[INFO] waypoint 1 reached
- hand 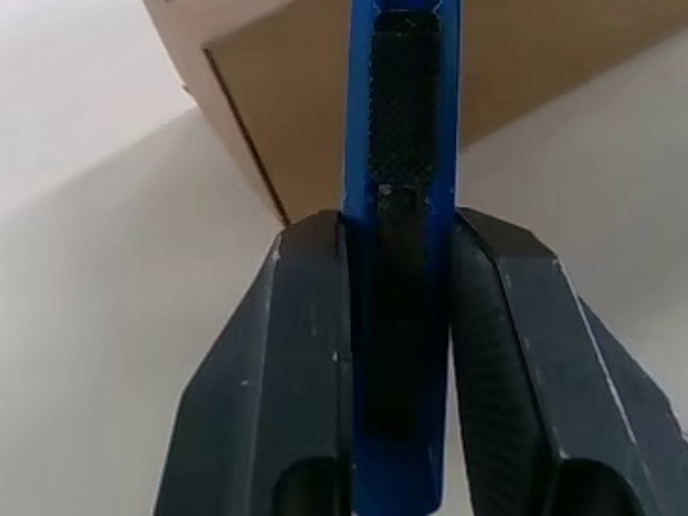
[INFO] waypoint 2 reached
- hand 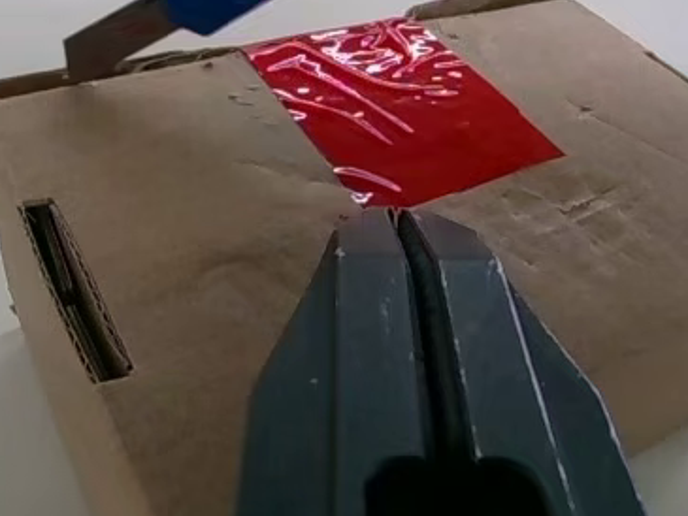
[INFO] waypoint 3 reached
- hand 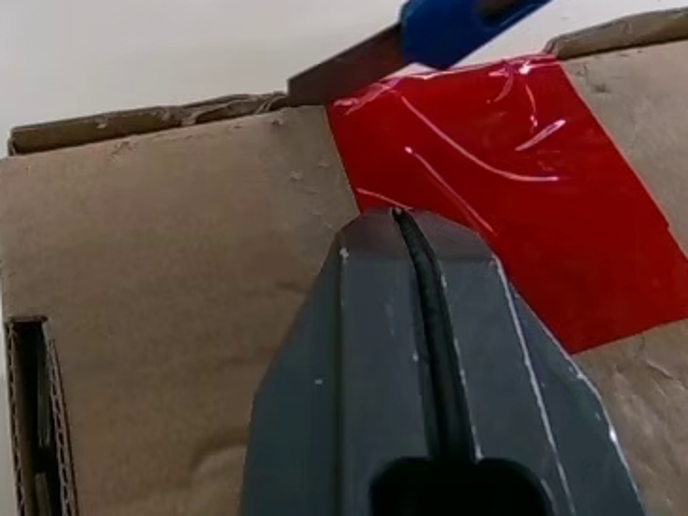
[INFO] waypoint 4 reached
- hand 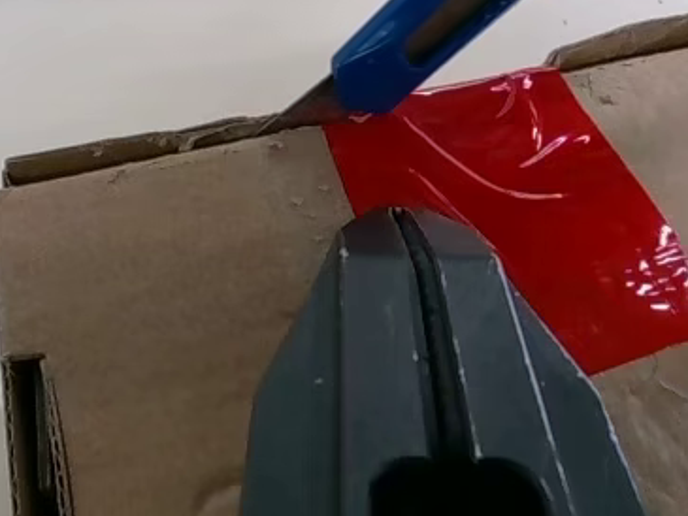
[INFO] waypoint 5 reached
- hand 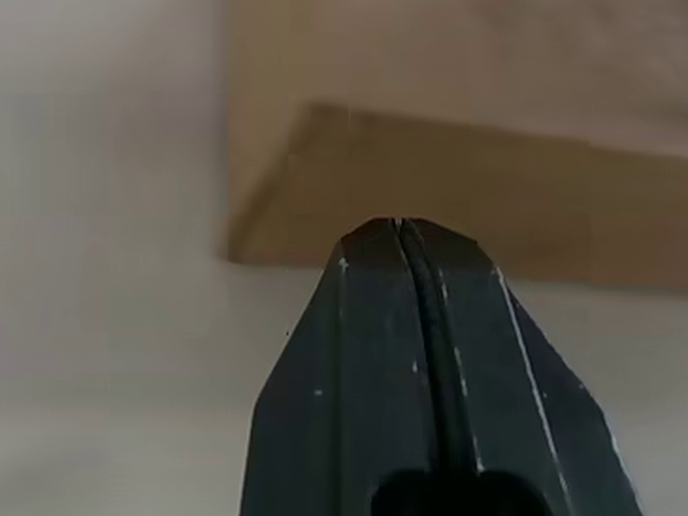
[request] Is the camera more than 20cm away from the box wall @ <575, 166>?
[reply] No.
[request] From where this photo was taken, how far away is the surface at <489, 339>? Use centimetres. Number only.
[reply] 7
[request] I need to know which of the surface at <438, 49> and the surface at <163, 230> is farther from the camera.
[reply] surface at <163, 230>
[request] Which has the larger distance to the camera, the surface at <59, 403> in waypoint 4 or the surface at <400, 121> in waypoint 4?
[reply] surface at <400, 121> in waypoint 4
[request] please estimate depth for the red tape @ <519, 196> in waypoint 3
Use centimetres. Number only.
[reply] 12
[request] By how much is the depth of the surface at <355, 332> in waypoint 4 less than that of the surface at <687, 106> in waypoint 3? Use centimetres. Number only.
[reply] 6
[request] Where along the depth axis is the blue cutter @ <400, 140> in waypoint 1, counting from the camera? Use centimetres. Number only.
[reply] 9
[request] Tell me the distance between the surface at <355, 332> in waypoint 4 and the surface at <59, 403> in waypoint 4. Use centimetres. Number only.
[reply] 5
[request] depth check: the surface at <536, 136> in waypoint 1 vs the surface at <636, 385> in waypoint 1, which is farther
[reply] surface at <536, 136> in waypoint 1
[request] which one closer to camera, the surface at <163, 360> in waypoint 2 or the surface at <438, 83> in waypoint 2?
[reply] surface at <163, 360> in waypoint 2
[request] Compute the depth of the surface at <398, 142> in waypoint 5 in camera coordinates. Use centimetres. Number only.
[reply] 10
